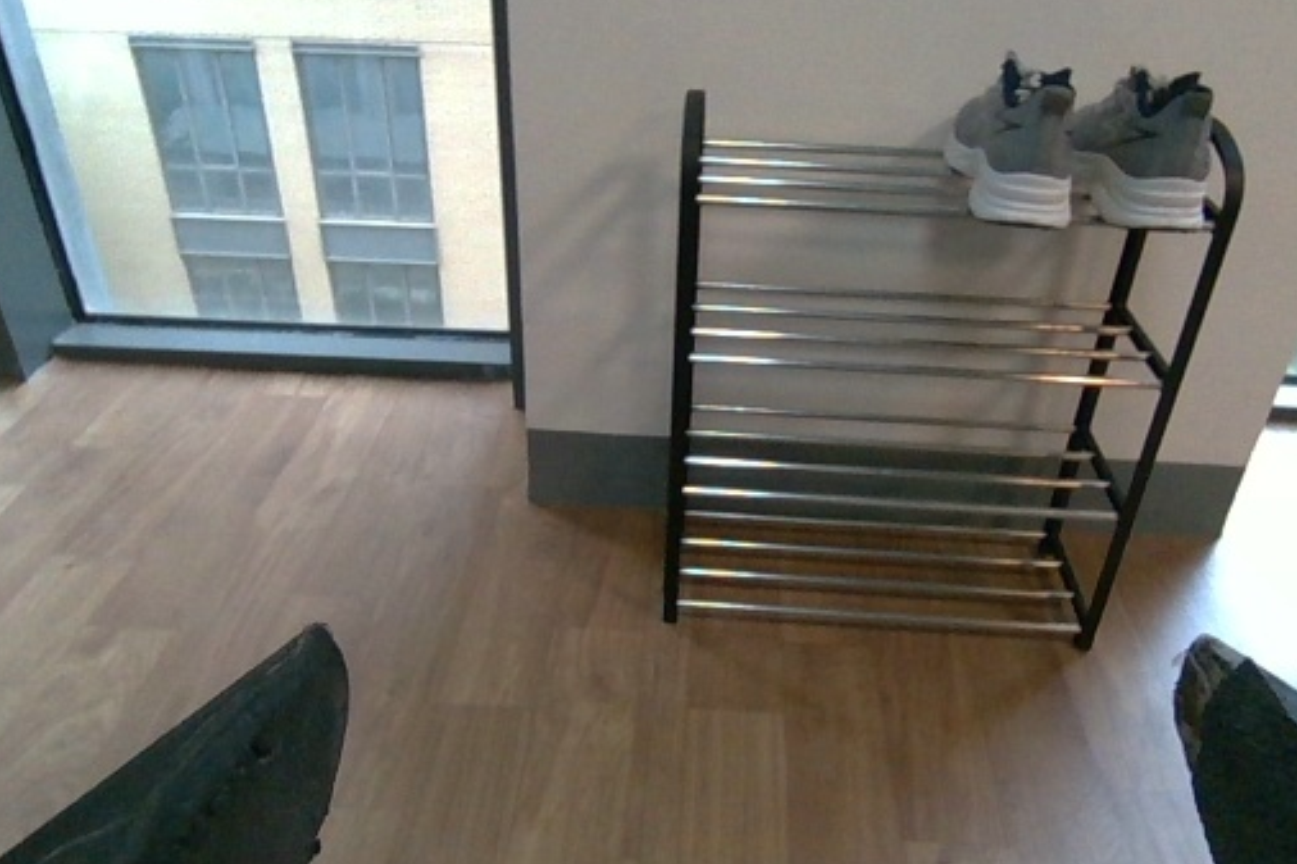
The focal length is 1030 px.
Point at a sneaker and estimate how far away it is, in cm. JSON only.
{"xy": [1006, 144], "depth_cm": 84.4}
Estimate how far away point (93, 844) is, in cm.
6.9
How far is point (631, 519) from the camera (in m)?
1.24
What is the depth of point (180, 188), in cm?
170.5
